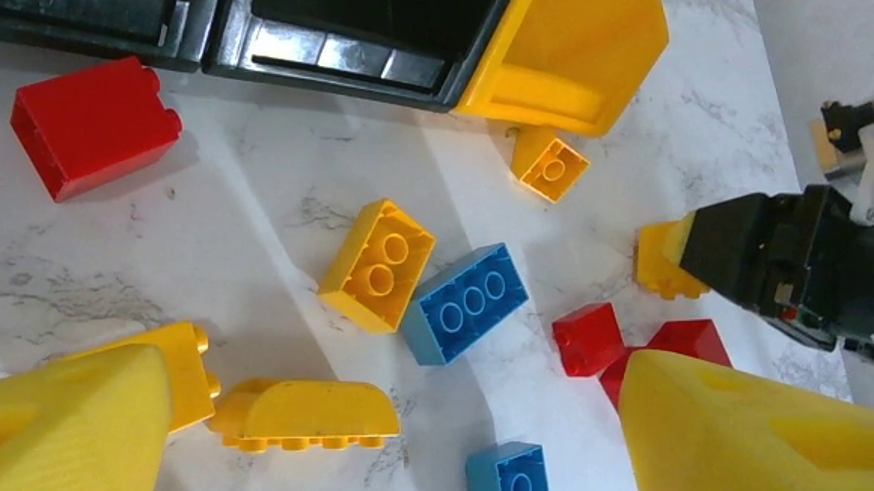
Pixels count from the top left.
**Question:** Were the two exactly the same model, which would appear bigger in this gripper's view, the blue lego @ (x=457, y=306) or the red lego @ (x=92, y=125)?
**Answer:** The red lego.

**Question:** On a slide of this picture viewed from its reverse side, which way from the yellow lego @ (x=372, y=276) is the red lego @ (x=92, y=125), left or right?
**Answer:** Right.

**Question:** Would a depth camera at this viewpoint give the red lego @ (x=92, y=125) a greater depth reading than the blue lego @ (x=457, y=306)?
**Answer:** No.

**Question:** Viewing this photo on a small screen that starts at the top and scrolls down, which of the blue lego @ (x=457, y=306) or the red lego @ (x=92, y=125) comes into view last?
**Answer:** The blue lego.

